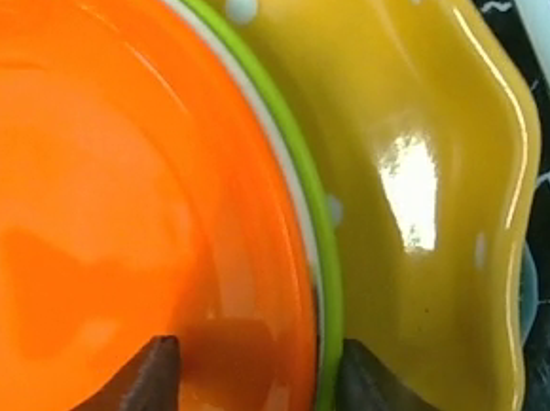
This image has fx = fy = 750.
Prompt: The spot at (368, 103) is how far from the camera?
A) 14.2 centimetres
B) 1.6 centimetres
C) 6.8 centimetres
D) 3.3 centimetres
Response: A)

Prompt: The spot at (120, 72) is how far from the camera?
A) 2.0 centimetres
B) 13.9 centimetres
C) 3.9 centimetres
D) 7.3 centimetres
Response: B)

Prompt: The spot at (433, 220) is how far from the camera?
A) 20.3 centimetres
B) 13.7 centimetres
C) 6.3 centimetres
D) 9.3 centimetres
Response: B)

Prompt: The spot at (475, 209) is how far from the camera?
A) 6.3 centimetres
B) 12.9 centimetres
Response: B)

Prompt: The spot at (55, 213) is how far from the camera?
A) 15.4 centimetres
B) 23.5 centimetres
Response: A)

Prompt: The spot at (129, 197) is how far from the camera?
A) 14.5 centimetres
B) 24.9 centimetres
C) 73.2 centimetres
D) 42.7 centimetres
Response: A)

